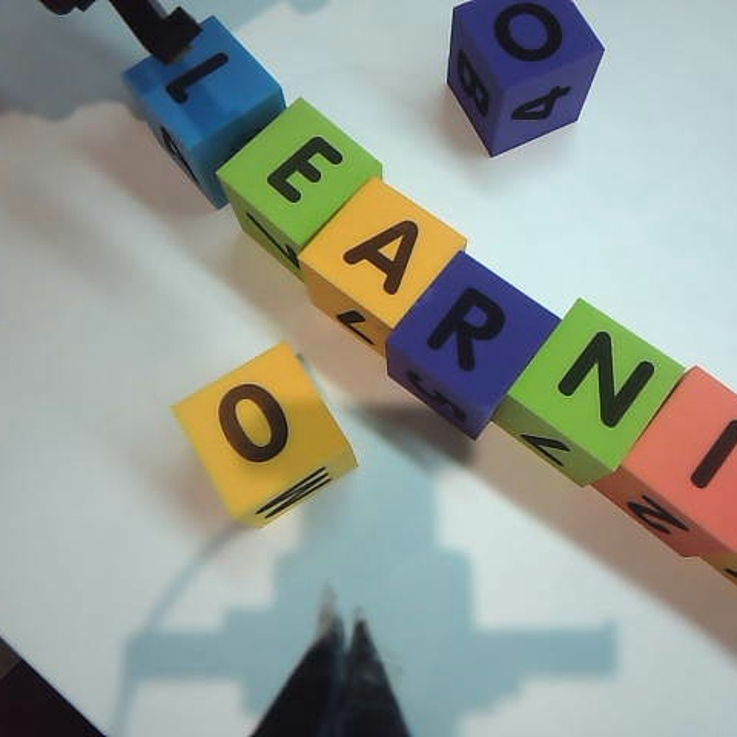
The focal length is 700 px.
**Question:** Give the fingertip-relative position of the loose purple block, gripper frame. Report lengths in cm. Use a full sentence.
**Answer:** In the tool frame, the loose purple block is offset from the fingertips by 5.2cm to the right, 3.4cm up and 26.2cm forward.

